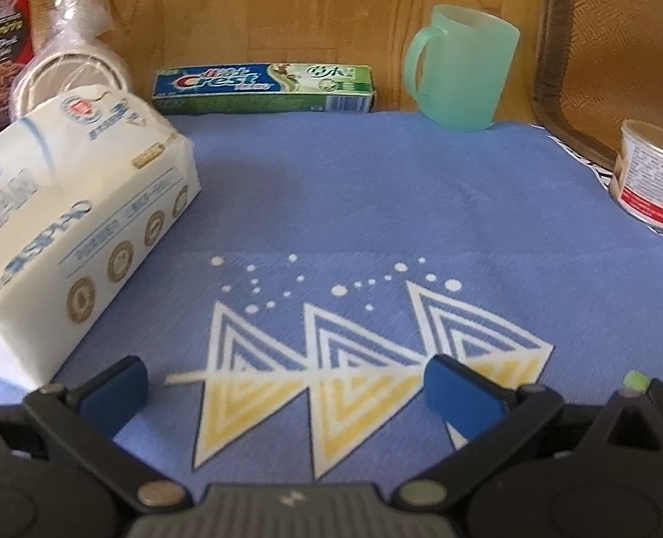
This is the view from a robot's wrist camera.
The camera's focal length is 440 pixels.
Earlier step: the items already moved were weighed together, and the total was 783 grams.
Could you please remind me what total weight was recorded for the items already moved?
The recorded total weight was 783 grams.
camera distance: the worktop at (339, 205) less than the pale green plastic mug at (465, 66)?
Yes
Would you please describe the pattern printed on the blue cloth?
It has white and yellow striped triangles with scattered white dots above them.
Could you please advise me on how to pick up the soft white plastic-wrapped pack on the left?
Grip its sides gently, without squeezing hard
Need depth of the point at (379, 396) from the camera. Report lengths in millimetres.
148
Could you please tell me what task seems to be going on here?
Handling household items on a table
